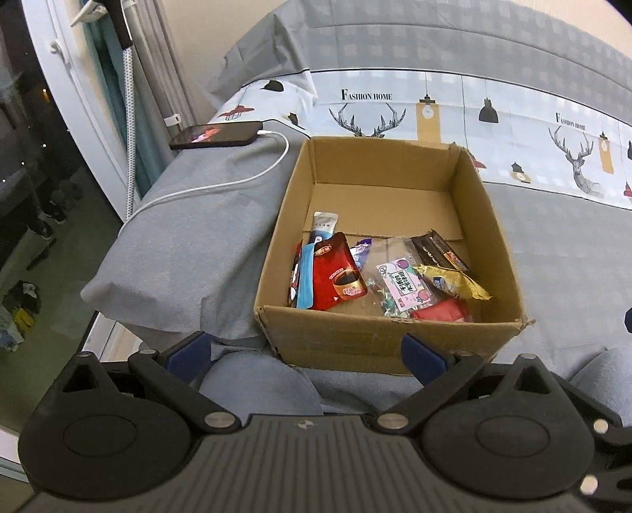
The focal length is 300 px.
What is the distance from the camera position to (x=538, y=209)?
489 mm

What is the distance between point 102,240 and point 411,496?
4.373 feet

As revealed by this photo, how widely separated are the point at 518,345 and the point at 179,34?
125.7 cm

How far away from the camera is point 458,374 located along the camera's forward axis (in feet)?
0.254

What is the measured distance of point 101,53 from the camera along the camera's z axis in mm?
519

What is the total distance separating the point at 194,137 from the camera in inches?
17.78

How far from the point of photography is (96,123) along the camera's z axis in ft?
2.448

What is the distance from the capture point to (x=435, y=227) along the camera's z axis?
0.454m

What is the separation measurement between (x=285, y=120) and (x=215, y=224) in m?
0.279

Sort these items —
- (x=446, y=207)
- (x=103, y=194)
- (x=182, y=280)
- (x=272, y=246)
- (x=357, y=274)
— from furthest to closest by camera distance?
(x=103, y=194), (x=446, y=207), (x=357, y=274), (x=272, y=246), (x=182, y=280)

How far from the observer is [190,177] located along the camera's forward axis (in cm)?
37.3

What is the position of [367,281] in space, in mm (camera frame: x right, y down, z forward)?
(79, 24, 385)

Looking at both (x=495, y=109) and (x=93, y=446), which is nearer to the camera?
(x=93, y=446)

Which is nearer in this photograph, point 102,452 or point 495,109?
point 102,452

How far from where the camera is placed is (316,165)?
52.1cm

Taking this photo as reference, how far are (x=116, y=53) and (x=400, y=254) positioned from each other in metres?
0.859

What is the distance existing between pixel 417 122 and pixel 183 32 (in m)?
0.847

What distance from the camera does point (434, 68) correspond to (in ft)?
1.850

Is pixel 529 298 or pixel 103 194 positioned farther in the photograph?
pixel 103 194

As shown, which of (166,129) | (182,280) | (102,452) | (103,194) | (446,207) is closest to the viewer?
(102,452)

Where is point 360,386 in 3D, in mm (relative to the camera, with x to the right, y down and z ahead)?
(68, 160, 356)

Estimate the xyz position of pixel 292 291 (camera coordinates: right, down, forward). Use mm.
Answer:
(-22, 37, 382)
